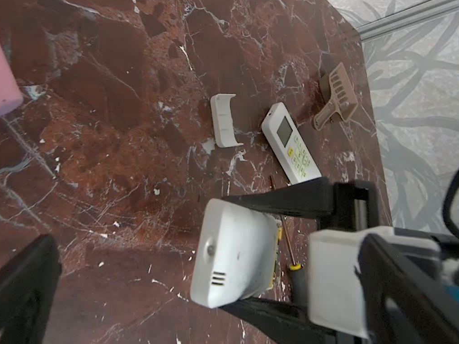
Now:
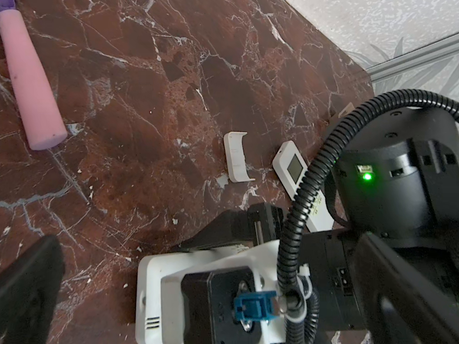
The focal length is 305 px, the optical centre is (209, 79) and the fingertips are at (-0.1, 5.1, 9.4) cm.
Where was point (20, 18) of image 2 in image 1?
out of view
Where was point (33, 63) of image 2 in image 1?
out of view
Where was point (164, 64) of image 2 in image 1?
[143, 16]
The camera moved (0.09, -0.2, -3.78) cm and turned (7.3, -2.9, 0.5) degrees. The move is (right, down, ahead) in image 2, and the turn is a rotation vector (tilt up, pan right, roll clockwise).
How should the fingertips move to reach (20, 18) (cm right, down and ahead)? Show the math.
Match in image 1: out of view, so can't triangulate
Estimated depth ≈ 23.7 cm
Right of the camera ≈ -14.8 cm
Down from the camera ≈ -4.5 cm
Offset = (right, down, depth) − fingertips = (-14.8, -4.5, 23.7) − (-0.1, 5.1, 9.4) = (-14.7, -9.6, 14.3) cm
Between the fingers? no
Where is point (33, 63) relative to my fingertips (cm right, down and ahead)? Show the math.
Match in image 1: out of view, so can't triangulate
Estimated depth ≈ 23.1 cm
Right of the camera = (x − centre x) × depth / focal length = (33 − 209) × 23.1 / 305 = -13.3 cm
Down from the camera = (y − centre y) × depth / focal length = (63 − 79) × 23.1 / 305 = -1.2 cm
Offset = (right, down, depth) − fingertips = (-13.3, -1.2, 23.1) − (-0.1, 5.1, 9.4) = (-13.2, -6.3, 13.7) cm
Between the fingers? no
